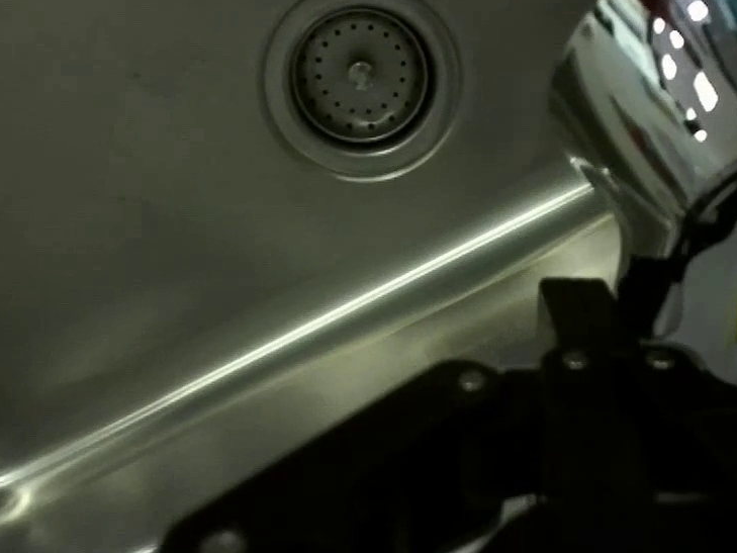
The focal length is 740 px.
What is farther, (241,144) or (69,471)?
(69,471)

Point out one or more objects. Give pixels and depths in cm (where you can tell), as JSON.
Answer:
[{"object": "short silver-metal spout", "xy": [711, 69]}, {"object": "brushed-steel basin", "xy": [90, 237], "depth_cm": 46.0}]

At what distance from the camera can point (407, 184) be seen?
0.459 meters

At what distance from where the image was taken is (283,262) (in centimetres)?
47.8

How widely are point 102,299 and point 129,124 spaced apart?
116 millimetres

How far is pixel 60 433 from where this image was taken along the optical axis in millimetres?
495

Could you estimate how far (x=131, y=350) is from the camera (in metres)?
0.496

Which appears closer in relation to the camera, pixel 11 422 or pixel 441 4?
pixel 441 4

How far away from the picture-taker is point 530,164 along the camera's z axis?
17.98 inches

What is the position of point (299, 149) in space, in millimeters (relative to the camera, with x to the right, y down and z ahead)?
(-40, -76, 444)

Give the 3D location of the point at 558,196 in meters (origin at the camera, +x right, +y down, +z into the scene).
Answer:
(0.120, -0.051, 0.459)

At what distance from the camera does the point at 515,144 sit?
45.0 cm

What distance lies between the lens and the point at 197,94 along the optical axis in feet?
1.392

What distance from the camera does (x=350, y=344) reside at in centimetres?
47.2

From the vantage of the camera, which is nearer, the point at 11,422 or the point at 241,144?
the point at 241,144

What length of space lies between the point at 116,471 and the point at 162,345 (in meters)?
0.081

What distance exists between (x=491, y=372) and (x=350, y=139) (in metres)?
0.337

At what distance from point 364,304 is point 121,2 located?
22.1 cm
